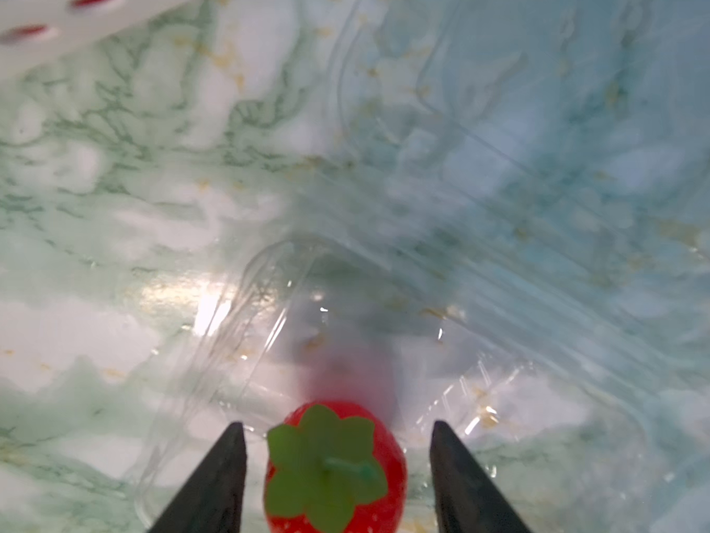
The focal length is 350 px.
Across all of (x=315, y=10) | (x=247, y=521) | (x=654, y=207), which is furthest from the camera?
(x=247, y=521)

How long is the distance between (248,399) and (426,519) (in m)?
0.081

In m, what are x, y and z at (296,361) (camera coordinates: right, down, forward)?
(-0.019, 0.028, 0.112)

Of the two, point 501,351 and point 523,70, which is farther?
point 501,351

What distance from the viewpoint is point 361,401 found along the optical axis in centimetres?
11.8

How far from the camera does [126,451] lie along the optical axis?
12.5 cm

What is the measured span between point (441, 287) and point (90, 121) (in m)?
0.102

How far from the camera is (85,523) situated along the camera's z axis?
140 millimetres

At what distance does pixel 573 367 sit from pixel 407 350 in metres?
0.050

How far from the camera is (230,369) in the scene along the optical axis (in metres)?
0.112

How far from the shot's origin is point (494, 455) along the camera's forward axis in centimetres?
12.8

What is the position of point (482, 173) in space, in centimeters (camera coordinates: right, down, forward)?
(3.2, -2.2, 9.1)

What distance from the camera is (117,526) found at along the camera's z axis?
141 mm

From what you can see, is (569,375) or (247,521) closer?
(569,375)

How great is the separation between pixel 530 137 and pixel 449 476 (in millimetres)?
75

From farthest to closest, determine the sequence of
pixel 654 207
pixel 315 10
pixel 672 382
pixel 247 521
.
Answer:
pixel 247 521 → pixel 672 382 → pixel 654 207 → pixel 315 10

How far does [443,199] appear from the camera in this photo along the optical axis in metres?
0.093

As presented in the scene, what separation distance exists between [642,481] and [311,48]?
16.7 centimetres

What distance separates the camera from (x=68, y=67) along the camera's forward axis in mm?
77

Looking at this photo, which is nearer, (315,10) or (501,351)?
(315,10)

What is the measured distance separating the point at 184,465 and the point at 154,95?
11.9cm

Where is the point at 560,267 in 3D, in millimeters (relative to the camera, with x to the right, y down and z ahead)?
(56, 0, 102)

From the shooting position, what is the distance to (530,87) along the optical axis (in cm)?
8.4
